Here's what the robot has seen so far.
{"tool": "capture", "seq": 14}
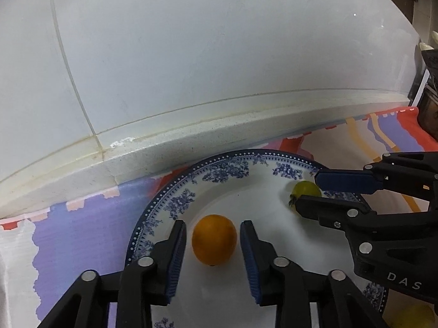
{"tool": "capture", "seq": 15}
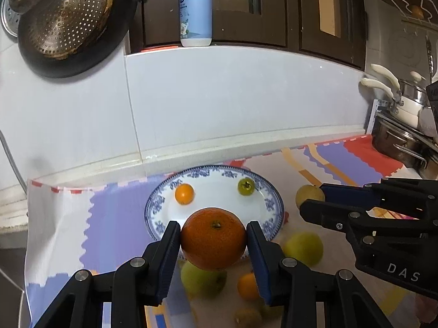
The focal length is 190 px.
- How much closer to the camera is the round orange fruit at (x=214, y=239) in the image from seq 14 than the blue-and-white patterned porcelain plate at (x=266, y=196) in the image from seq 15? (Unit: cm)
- 21.3 cm
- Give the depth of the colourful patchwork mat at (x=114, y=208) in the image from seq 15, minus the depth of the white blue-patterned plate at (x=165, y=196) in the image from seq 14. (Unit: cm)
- 15.0 cm
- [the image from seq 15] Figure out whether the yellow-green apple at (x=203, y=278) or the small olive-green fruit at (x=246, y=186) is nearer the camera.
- the yellow-green apple
